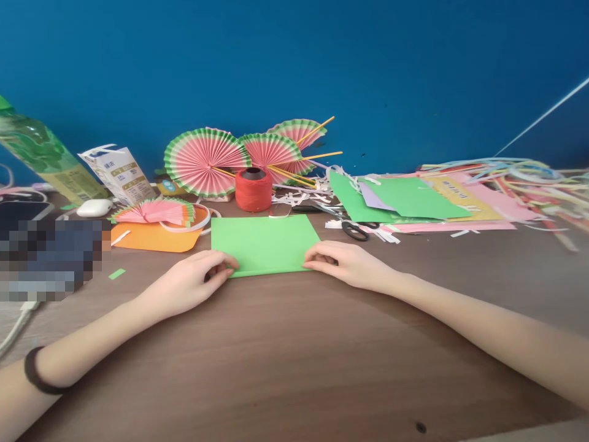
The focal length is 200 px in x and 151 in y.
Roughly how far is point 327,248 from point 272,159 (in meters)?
0.236

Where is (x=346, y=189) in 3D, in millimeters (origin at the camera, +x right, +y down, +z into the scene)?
(108, -88, 440)

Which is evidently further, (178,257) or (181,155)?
(181,155)

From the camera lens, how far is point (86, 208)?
293 millimetres

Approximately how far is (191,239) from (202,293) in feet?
0.403

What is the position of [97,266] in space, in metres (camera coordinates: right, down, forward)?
(-0.290, 0.089, 0.245)

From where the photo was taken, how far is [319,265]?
27.1 centimetres

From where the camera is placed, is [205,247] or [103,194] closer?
[205,247]

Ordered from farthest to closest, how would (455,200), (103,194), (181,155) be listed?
1. (455,200)
2. (103,194)
3. (181,155)

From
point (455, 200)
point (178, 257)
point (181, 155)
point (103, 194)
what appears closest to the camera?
point (178, 257)

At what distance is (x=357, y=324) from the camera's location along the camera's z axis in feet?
0.764

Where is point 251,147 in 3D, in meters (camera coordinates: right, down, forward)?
(-0.074, -0.168, 0.334)

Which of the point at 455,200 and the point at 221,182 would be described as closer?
the point at 221,182

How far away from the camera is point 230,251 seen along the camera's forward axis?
28.1 cm

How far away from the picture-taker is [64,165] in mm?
259

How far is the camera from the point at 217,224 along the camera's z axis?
32.1 centimetres

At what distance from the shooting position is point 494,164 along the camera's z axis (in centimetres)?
53.9

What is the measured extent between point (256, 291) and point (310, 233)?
0.496ft

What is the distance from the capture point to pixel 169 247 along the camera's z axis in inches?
10.53

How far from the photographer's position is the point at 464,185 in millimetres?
505

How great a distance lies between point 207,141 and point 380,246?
360mm

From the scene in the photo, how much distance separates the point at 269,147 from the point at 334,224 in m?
0.210

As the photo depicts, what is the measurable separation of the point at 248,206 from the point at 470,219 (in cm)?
41.0
